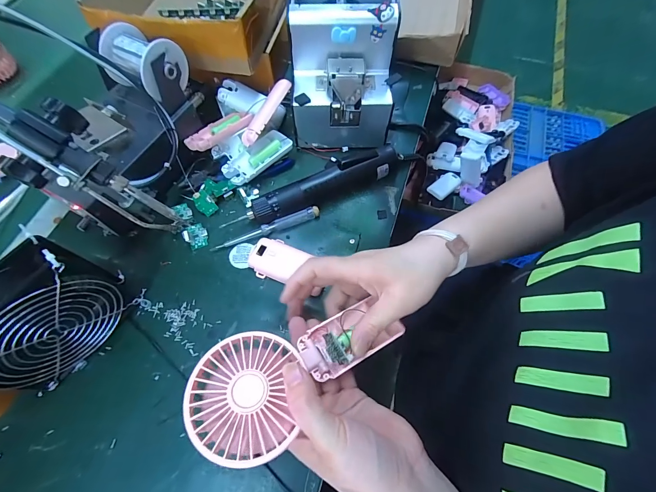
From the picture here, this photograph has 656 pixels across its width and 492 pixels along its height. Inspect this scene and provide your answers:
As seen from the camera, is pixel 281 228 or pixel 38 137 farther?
pixel 281 228

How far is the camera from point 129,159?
348 mm

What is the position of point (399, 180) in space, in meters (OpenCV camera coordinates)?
(0.098, -0.091, 0.423)

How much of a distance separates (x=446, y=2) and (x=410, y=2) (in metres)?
0.112

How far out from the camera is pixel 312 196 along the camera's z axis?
0.386m

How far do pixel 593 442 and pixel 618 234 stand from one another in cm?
12.8

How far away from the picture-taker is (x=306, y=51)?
0.371 meters

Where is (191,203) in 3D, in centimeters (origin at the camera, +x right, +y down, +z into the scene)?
(-17.7, -5.5, 39.9)

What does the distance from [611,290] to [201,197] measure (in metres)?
0.400

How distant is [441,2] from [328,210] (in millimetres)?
934

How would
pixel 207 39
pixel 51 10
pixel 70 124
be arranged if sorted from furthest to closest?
1. pixel 51 10
2. pixel 207 39
3. pixel 70 124

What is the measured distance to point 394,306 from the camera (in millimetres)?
261

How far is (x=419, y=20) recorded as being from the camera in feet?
3.206

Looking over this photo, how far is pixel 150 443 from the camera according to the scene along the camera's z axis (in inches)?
11.60

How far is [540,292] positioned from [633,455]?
0.102 metres

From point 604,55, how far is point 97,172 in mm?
2326

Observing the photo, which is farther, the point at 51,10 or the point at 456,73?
the point at 456,73

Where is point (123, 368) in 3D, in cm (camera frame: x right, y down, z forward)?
(-21.7, 13.0, 32.6)

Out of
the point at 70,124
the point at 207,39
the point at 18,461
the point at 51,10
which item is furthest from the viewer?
the point at 51,10

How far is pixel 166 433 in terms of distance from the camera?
0.297 m

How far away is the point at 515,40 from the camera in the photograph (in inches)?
61.86

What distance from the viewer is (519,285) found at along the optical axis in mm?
250

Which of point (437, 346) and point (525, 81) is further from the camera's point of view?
point (525, 81)
